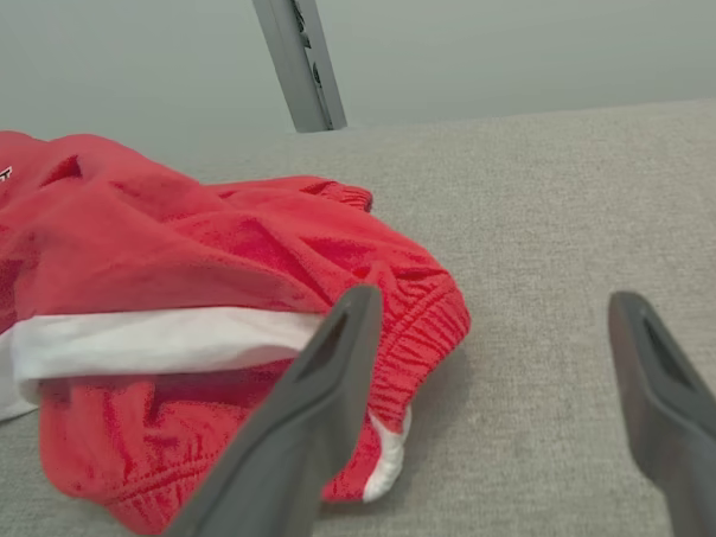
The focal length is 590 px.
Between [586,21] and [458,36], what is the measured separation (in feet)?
0.448

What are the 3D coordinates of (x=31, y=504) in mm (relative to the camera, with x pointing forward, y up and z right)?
(201, -72, -98)

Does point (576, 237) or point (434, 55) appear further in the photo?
point (434, 55)

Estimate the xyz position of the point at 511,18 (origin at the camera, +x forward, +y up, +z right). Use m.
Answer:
(0.591, 0.264, 0.158)

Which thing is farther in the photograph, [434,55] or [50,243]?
[434,55]

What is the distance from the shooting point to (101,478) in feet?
0.565

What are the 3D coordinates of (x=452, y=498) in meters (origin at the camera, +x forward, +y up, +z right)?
(0.162, -0.065, 0.026)

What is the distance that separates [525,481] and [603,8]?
0.559 metres

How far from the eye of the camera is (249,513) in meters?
0.069

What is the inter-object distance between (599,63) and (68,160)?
1.737 feet

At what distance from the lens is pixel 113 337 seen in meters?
0.185

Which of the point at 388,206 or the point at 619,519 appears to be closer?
the point at 619,519

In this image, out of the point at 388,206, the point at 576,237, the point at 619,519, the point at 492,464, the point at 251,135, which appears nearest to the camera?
the point at 619,519

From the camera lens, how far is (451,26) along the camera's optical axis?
2.010ft

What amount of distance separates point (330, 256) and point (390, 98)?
53.0cm

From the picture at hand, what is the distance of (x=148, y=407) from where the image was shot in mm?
183

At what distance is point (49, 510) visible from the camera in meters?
0.197

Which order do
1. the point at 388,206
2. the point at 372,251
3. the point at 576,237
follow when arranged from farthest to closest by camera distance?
the point at 388,206 > the point at 576,237 > the point at 372,251

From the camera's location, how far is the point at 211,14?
66.7 cm

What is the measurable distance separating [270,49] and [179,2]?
98mm

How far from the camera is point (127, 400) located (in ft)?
0.600

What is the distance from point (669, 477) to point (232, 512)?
5.4cm

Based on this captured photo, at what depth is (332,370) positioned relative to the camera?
0.281ft
